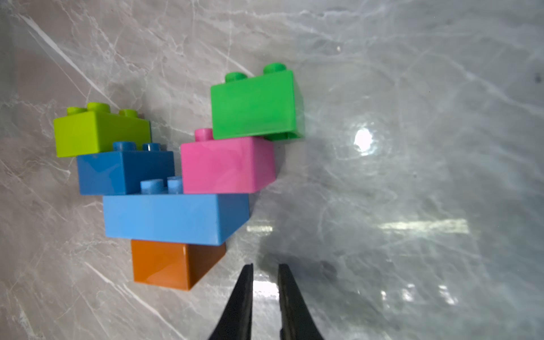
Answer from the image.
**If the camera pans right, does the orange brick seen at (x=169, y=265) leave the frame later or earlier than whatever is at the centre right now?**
Earlier.

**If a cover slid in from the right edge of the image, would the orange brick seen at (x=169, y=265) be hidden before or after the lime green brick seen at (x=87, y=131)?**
Before.

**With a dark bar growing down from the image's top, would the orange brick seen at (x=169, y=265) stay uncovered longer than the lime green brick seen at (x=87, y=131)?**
Yes.

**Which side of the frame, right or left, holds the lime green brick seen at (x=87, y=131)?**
Left.

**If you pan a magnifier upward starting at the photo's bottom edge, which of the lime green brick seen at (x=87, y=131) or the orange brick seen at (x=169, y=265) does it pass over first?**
The orange brick.

